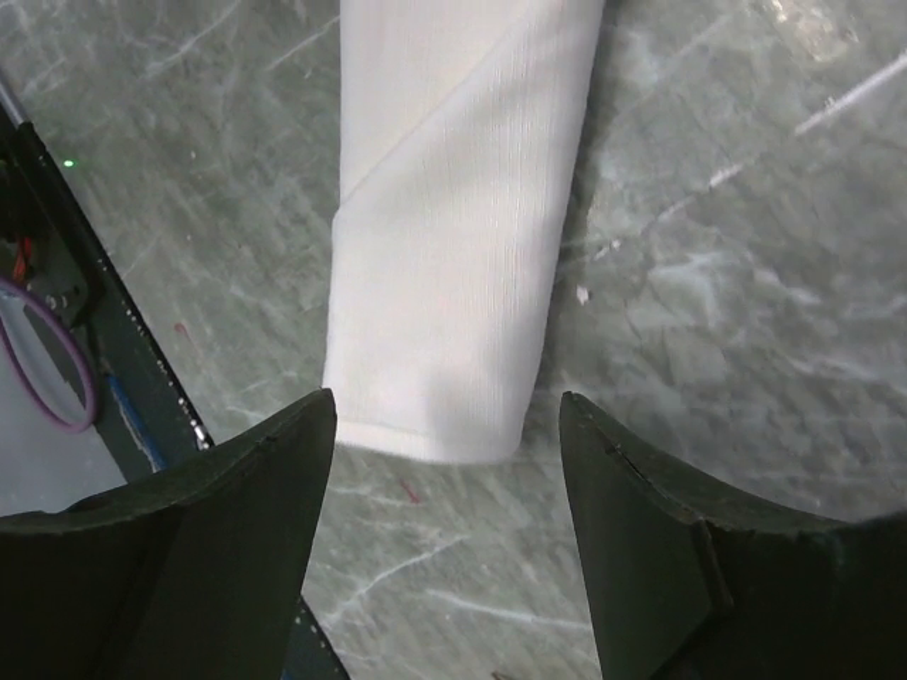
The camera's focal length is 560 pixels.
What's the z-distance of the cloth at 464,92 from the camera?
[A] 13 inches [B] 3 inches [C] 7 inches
C
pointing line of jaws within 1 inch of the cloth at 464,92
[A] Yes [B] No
B
